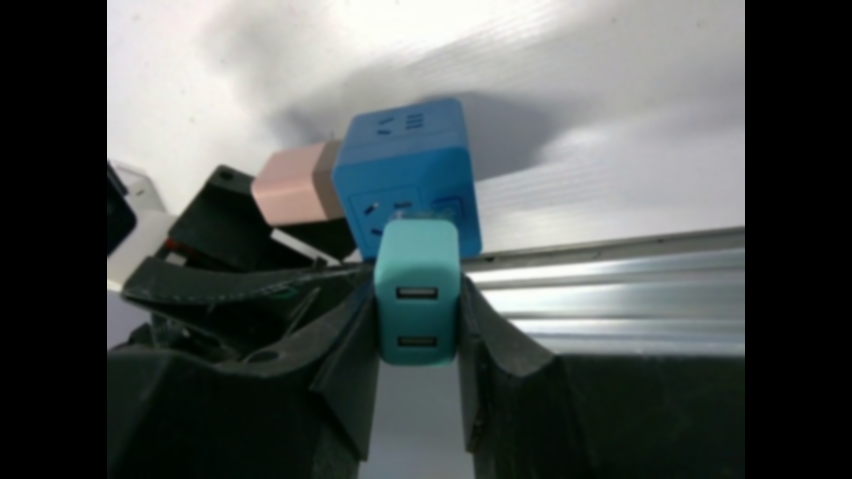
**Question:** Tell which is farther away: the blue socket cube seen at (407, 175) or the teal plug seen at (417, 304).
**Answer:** blue socket cube

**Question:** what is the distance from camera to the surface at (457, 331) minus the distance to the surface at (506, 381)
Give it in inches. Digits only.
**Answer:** 2.8

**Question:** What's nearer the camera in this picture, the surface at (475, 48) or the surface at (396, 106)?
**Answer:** surface at (475, 48)

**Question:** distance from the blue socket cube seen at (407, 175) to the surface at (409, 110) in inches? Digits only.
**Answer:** 2.0

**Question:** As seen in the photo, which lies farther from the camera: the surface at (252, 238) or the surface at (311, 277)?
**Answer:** surface at (252, 238)

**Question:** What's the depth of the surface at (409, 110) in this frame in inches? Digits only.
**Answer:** 7.6

